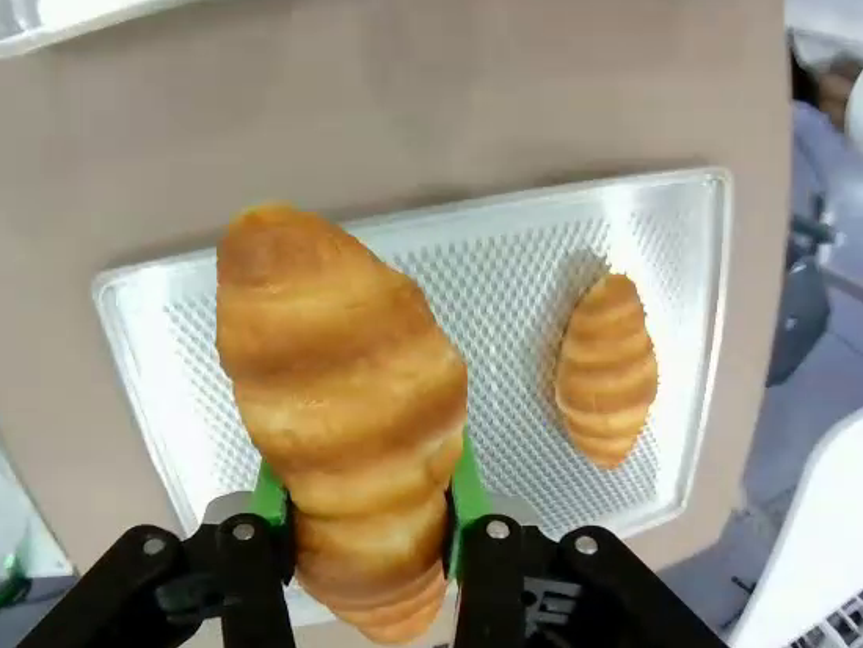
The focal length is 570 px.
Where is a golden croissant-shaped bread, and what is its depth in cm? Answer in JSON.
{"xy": [341, 364], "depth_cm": 10.6}
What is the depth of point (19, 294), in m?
0.296
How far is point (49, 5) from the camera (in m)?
0.241
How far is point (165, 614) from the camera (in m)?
0.091
